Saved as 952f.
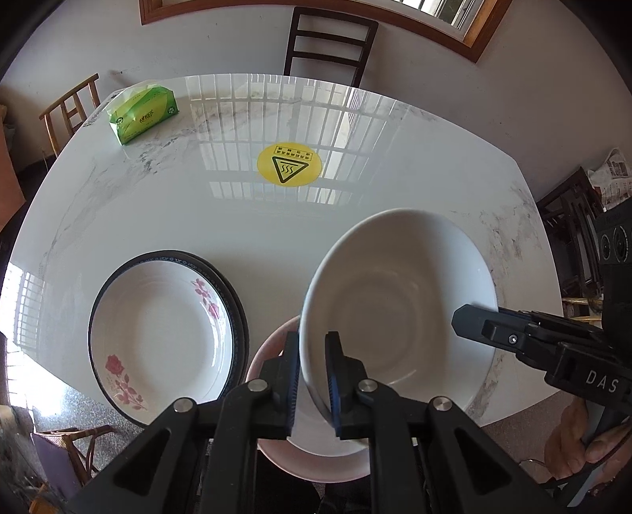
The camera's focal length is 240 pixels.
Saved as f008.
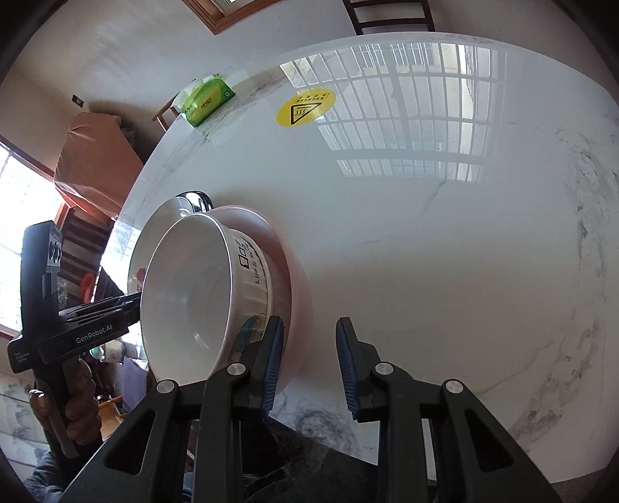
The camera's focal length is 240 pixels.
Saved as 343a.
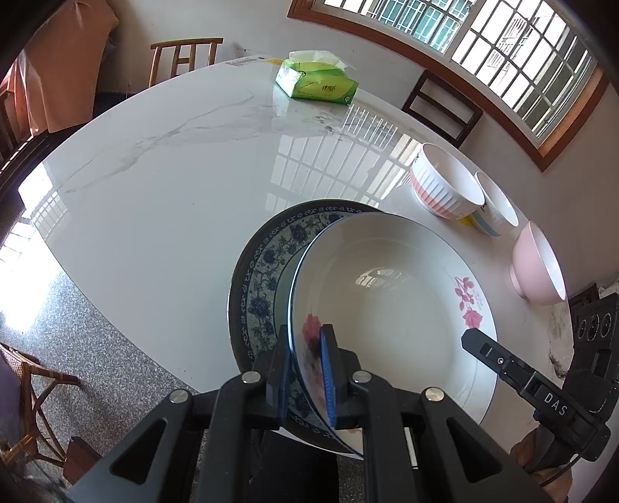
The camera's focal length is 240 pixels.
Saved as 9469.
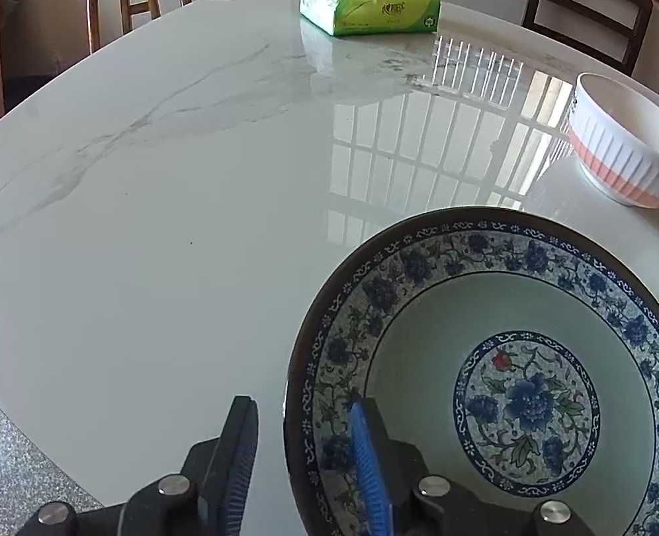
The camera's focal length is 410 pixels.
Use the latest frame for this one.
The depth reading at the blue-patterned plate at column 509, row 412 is 14.6 cm.
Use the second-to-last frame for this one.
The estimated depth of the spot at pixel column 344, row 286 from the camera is 15.9 cm.
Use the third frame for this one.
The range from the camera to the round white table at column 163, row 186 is 19.4 cm.
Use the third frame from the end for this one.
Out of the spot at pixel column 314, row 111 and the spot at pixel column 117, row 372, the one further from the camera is the spot at pixel column 117, row 372.
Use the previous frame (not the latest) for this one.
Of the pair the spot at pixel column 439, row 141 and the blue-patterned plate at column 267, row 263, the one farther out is the spot at pixel column 439, row 141.
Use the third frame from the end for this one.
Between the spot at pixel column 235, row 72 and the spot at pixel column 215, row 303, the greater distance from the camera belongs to the spot at pixel column 235, row 72.
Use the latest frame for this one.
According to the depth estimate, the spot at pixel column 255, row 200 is 21.8 cm from the camera.
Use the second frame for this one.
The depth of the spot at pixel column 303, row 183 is 24.9 cm.
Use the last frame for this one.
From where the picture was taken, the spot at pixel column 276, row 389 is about 15.4 cm away.
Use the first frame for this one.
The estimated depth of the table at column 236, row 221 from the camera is 29.8 cm.
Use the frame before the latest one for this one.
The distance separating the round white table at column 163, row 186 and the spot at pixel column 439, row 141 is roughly 61.3 cm.
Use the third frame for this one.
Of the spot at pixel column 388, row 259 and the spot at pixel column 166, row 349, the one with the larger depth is the spot at pixel column 388, row 259.
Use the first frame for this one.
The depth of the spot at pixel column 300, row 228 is 30.8 cm.
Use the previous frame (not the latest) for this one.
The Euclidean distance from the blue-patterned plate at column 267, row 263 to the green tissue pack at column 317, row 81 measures 36.8 cm.
